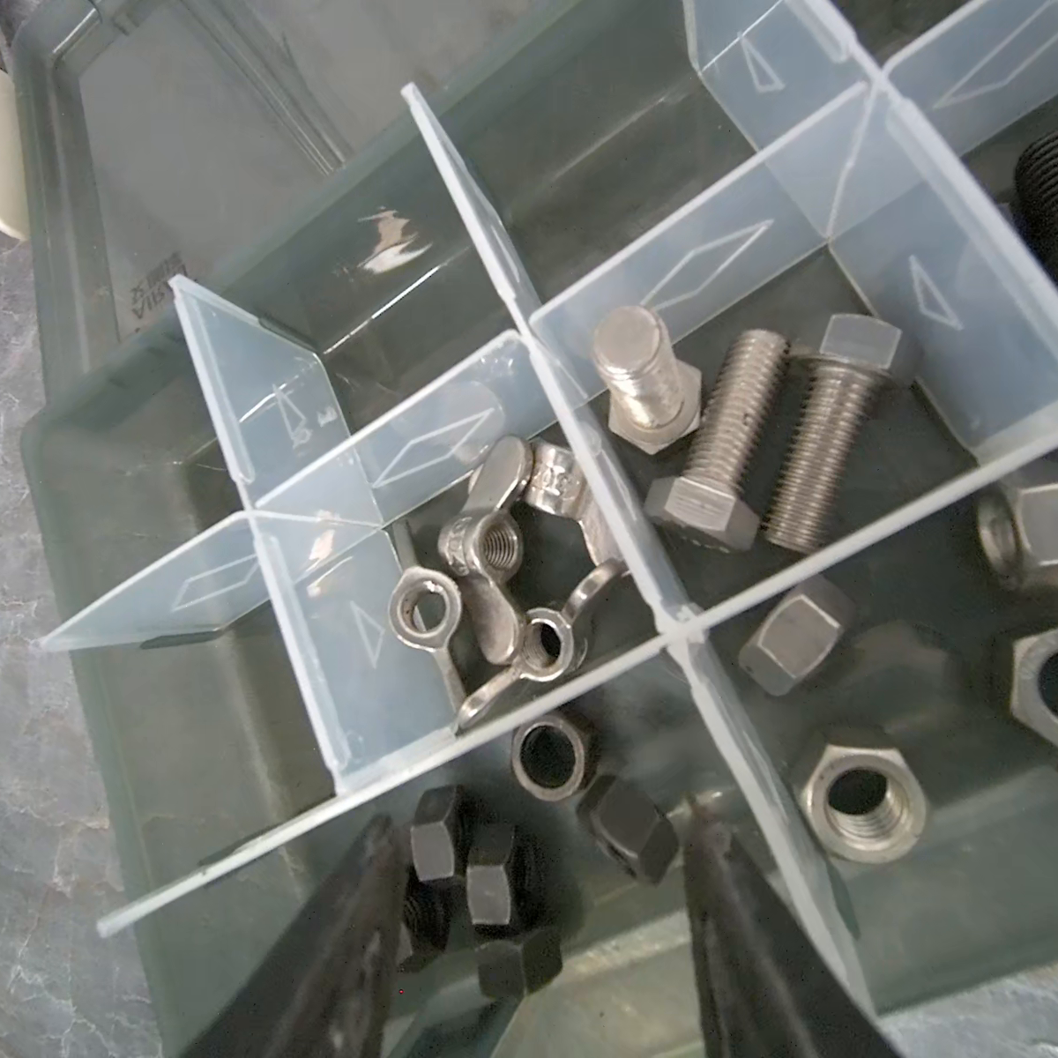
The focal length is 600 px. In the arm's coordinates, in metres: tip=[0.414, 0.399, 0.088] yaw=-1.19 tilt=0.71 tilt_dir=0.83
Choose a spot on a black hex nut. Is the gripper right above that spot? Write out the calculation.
Black hex nut: pixel (626, 824)
Where the gripper would land: (624, 752)
Gap right in the image ≈ 0.002 m
Gap up in the image ≈ -0.015 m
Image right, in the arm's axes = (cos(yaw), sin(yaw)) = (cos(-1.19), sin(-1.19)) = (0.372, -0.928)
Image up, in the arm's axes = (-sin(yaw), cos(yaw)) = (0.928, 0.372)
Move = gap right · image right + gap up · image up = 0.002 · (0.372, -0.928) + (-0.015) · (0.928, 0.372) = (-0.013, -0.007) m
Goal = tip + move = (0.414, 0.399) + (-0.013, -0.007) = (0.401, 0.392) m
Distance to move = √((-0.013)² + (-0.007)²) = 0.015 m
Lined up (within 0.02 m)? 0.015 < 0.02, so yes
